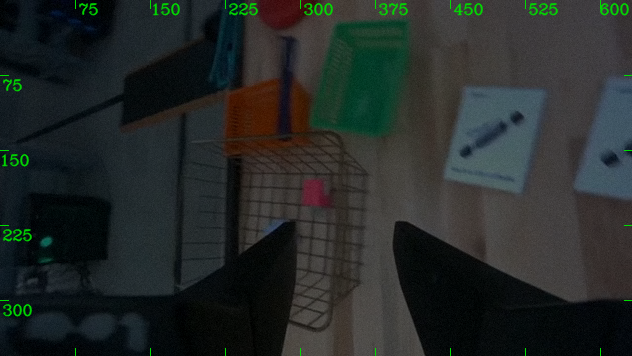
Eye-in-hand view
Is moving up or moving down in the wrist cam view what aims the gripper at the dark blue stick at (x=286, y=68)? up
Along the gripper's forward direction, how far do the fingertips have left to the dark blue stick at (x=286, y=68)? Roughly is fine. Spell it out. forty-one centimetres
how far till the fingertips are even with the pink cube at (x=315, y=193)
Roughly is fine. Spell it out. thirty-three centimetres
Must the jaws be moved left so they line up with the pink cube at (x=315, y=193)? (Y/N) Y
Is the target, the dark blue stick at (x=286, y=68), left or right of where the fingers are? left
